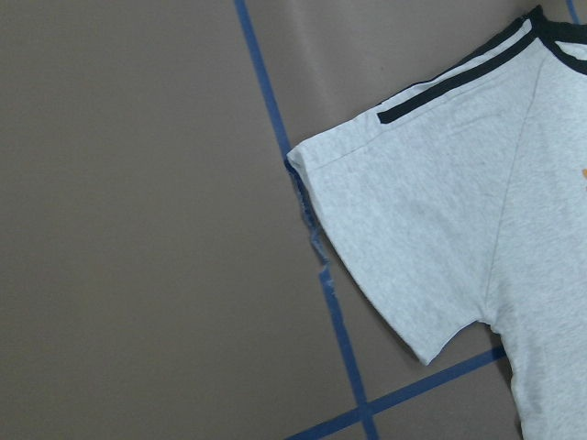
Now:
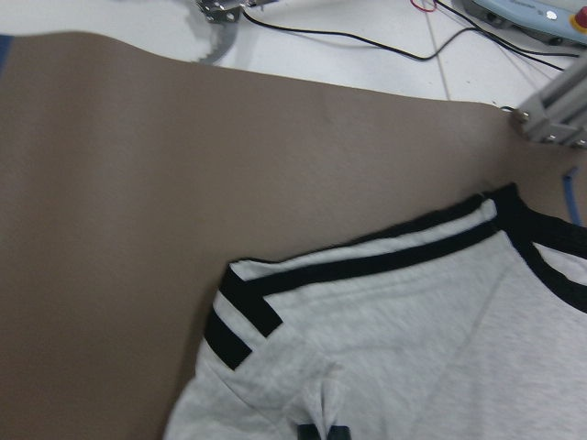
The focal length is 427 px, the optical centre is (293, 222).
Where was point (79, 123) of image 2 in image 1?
[298, 28]
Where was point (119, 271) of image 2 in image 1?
[357, 104]
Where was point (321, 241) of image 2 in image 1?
[443, 67]
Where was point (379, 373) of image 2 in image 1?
[492, 128]
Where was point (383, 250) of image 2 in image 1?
[477, 64]
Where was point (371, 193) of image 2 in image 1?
[460, 32]
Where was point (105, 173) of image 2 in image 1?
[325, 54]
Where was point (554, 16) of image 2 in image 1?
out of view
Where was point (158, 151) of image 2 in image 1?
[343, 35]
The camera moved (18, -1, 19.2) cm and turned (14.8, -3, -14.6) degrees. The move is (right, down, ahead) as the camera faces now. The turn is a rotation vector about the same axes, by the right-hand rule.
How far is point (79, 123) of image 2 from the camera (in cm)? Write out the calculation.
In image 1: (298, 28)
Lens distortion: small
Corrected for the turn = (298, 28) rotated by (-14.8, 3, 14.6) degrees = (351, 157)
Parallax in x = 351 - 79 = 272 px
Pixels from centre = 351 - 293 = 58 px
Depth = (focal length * move right - pixels from centre * move ahead) / parallax = (427 * 18 - 58 * 19.2) / 272 = (7686 - 1113.6) / 272 = 6572.4 / 272 = 24.2 cm
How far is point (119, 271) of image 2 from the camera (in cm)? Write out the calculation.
In image 1: (357, 104)
Lens distortion: small
Corrected for the turn = (357, 104) rotated by (-14.8, 3, 14.6) degrees = (391, 238)
Parallax in x = 391 - 119 = 272 px
Pixels from centre = 391 - 293 = 98 px
Depth = (focal length * move right - pixels from centre * move ahead) / parallax = (427 * 18 - 98 * 19.2) / 272 = (7686 - 1881.6) / 272 = 5804.4 / 272 = 21.3 cm
